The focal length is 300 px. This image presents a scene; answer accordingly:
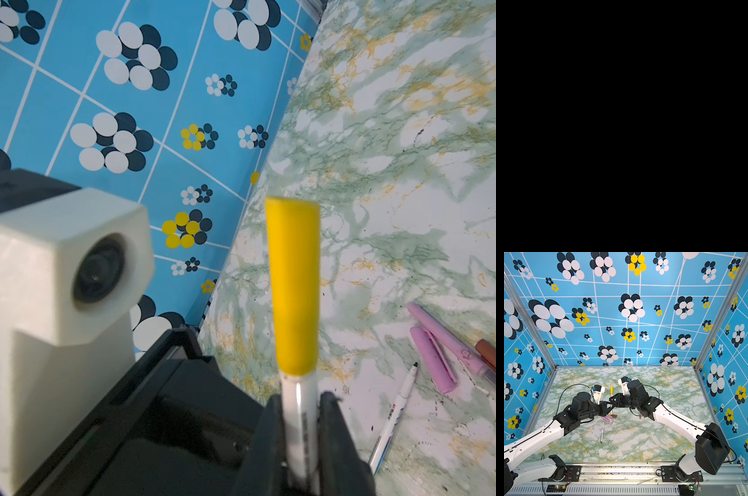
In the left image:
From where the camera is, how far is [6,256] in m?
0.076

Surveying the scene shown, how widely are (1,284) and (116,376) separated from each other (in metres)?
0.064

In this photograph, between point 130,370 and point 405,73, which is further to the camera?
point 405,73

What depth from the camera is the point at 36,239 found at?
73 millimetres

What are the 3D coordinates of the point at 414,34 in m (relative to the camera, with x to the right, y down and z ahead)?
(0.226, -0.272, 0.367)

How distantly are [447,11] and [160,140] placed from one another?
488 millimetres

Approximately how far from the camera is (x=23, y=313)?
3.16 inches

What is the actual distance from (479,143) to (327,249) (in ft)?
0.684

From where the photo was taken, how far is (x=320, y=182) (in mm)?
450

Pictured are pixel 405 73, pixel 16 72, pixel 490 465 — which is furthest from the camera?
pixel 16 72

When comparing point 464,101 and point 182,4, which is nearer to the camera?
point 464,101

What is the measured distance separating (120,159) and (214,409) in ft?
1.774

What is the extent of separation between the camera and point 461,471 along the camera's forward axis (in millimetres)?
222

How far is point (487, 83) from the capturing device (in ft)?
0.892

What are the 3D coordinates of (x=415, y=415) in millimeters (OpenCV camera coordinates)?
(157, 146, 261)

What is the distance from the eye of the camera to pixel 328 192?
16.92 inches

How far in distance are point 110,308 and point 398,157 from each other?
35.5cm

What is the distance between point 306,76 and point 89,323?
23.47 inches

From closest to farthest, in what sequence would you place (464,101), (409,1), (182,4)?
1. (464,101)
2. (409,1)
3. (182,4)

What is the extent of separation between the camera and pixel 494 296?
0.746 ft

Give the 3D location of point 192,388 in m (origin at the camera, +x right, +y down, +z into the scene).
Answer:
(-0.020, 0.051, 0.123)

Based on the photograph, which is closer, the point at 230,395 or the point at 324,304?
the point at 230,395

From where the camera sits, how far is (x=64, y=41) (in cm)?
49.2
